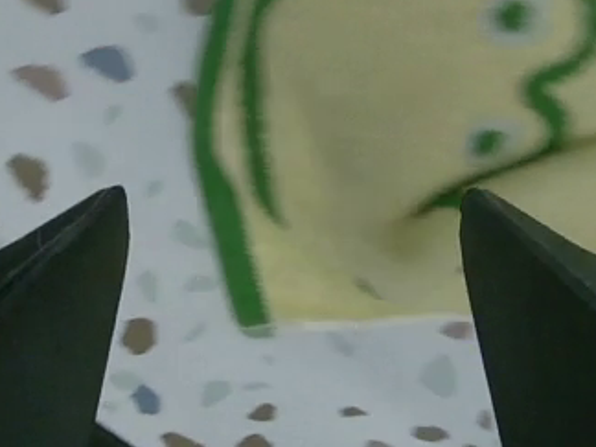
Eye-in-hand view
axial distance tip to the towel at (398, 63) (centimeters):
6.8
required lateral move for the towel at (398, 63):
right
